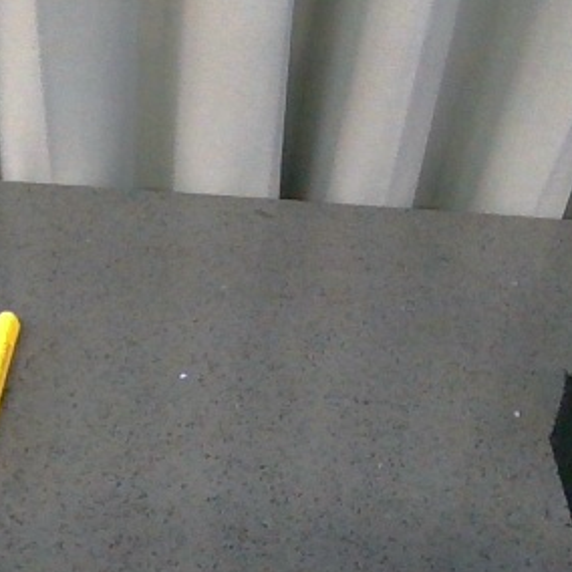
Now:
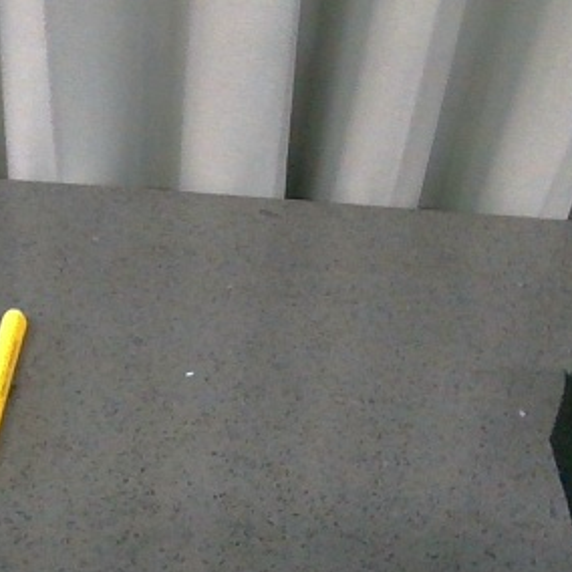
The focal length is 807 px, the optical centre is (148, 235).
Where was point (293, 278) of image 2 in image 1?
[287, 279]
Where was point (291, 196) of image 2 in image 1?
[285, 196]
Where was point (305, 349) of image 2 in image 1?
[299, 350]
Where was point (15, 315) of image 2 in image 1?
[8, 317]
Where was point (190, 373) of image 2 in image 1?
[183, 375]
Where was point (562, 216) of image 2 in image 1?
[557, 215]
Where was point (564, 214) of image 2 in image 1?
[559, 213]
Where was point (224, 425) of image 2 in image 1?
[218, 428]
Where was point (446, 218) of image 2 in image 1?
[440, 217]
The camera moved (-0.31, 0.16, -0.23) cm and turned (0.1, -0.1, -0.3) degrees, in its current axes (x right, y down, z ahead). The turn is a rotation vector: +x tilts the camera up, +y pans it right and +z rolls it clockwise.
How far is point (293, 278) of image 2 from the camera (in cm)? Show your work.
Match in image 1: (287, 279)
Lens distortion: small
With the camera's turn undone = (287, 279) rotated by (-0.1, 0.1, 0.3) degrees = (288, 281)
Disparity in x = 288 - 293 = -5 px, too small to triangulate
Depth ≈ 57.9 cm
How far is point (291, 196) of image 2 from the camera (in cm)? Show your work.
Match in image 1: (285, 196)
Lens distortion: small
With the camera's turn undone = (285, 196) rotated by (-0.1, 0.1, 0.3) degrees = (287, 198)
Disparity in x = 287 - 291 = -4 px, too small to triangulate
Depth ≈ 71.7 cm
